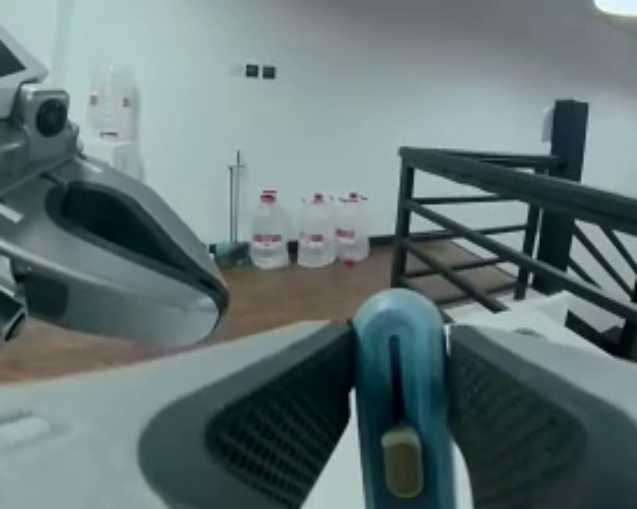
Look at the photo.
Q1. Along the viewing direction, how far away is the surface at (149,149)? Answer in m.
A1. 2.288 m

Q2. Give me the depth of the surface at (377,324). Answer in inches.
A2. 4.5 in

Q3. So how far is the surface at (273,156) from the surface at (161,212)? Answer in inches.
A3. 96.0 in

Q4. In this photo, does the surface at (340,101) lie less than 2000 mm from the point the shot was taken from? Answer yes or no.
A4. no

